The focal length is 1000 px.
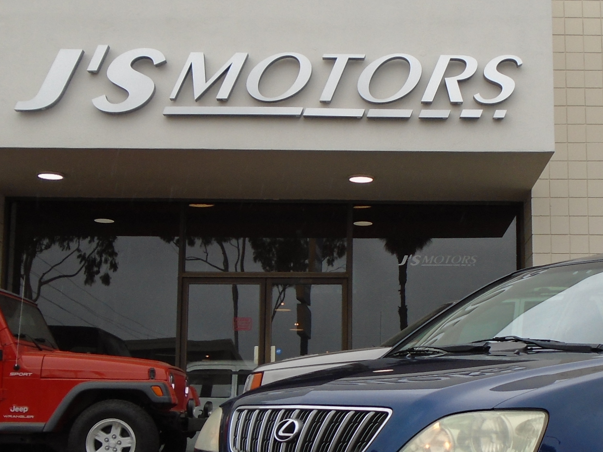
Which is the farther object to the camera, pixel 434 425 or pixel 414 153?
pixel 414 153

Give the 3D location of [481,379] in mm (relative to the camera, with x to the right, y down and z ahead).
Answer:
(587, 501, 3219)

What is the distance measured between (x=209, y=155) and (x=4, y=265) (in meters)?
3.84

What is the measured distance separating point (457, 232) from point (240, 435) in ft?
32.5

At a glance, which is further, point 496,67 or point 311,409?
point 496,67

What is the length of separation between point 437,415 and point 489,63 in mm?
8354

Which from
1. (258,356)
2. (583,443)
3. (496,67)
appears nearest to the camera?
(583,443)

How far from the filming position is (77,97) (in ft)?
36.7

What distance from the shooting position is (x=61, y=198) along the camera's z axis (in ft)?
44.9

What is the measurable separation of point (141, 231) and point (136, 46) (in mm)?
3011

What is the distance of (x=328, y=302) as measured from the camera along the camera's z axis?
13.1m

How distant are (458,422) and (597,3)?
1094 centimetres

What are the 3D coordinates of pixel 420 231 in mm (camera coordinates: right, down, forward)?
(1567, 70, 13201)

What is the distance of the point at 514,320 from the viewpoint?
436 centimetres

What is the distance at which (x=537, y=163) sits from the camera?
1119 centimetres

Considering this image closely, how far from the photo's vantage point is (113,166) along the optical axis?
12013 mm

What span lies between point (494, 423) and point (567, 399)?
26 cm

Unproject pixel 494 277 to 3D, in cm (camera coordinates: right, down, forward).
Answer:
(254, 68, 1303)

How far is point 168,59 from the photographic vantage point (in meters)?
11.3

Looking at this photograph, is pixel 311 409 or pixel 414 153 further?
pixel 414 153

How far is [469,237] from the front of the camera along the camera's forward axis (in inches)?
518

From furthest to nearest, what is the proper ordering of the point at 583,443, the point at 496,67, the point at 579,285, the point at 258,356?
the point at 258,356
the point at 496,67
the point at 579,285
the point at 583,443

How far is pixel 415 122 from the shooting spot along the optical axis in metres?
10.9
